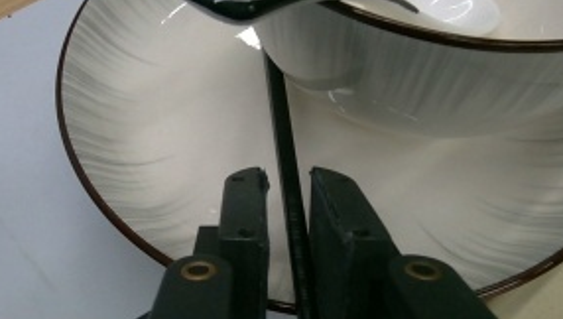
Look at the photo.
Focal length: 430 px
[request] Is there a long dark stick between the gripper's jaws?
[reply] Yes, there is.
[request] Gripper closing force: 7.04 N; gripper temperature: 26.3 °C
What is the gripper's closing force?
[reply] The gripper's closing force is 7.04 N.
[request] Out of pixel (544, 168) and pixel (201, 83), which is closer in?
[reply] Of pixel (544, 168) and pixel (201, 83), the camera is closer to pixel (544, 168).
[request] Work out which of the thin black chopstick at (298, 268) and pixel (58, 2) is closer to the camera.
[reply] Out of the thin black chopstick at (298, 268) and pixel (58, 2), closest to the camera is the thin black chopstick at (298, 268).
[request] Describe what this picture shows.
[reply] A dark gripper reaches around a thin black stick lying on a pale, brown-rimmed plate, with a matching bowl resting on the plate.
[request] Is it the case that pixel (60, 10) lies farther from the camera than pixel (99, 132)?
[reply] Yes.
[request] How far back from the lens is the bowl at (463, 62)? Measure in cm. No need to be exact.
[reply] From where the picture was taken, the bowl at (463, 62) is about 9 cm away.
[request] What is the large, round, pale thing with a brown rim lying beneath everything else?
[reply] It is a plate.
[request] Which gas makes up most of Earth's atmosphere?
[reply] Nitrogen
